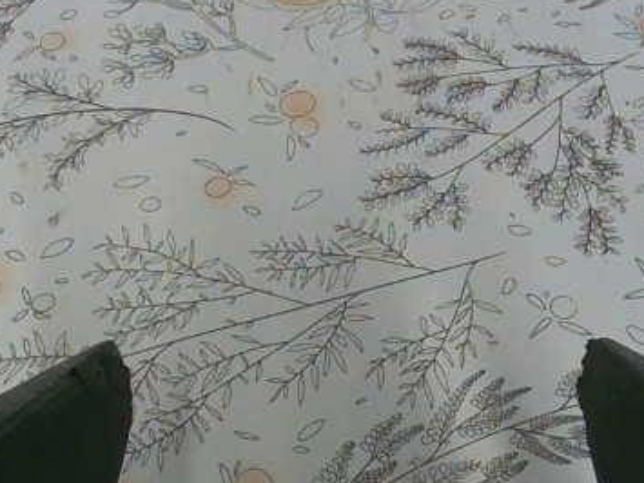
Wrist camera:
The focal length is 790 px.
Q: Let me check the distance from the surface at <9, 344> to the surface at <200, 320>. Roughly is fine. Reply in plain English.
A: The straight-line distance between the surface at <9, 344> and the surface at <200, 320> is 6 centimetres.
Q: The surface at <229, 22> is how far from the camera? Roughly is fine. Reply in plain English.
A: Along the camera's viewing axis, the surface at <229, 22> is 29 centimetres out.
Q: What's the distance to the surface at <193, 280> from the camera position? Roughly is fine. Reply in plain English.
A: From the lens, the surface at <193, 280> is about 24 centimetres away.
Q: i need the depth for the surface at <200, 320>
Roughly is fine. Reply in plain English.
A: Relative to the camera, the surface at <200, 320> sits at a depth of 24 centimetres.
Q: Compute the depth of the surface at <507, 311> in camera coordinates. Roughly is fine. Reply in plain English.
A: The distance from the camera to the surface at <507, 311> is 24 centimetres.
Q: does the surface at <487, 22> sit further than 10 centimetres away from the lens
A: yes
